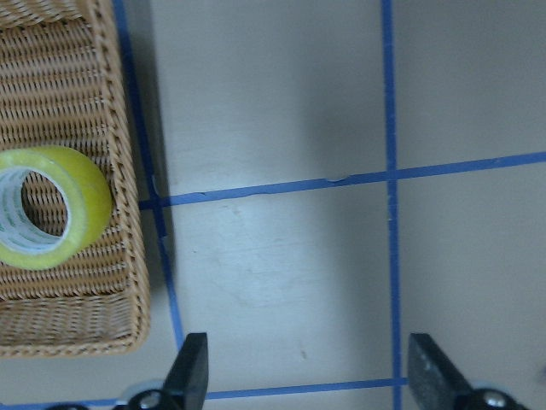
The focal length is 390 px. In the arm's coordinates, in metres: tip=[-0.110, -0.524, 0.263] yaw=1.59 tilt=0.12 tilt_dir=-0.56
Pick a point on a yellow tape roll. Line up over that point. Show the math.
Yellow tape roll: at (27, 248)
Spot straight below the gripper: (303, 209)
Offset right in the picture ≈ -0.267 m
Offset up in the picture ≈ -0.027 m
Picture right, in the arm's axes = (cos(yaw), sin(yaw)) = (cos(1.59), sin(1.59)) = (-0.019, 1.000)
Picture up, in the arm's axes = (-sin(yaw), cos(yaw)) = (-1.000, -0.019)
Move = offset right * picture right + offset up * picture up = -0.267 * (-0.019, 1.000) + (-0.027) * (-1.000, -0.019) = (0.032, -0.266) m
Goal = tip + move = (-0.110, -0.524) + (0.032, -0.266) = (-0.078, -0.790) m
Length of the move = sqrt(0.032^2 + (-0.266)^2) = 0.268 m
Already lined up (within 0.02 m)? 0.268 >= 0.02, so no
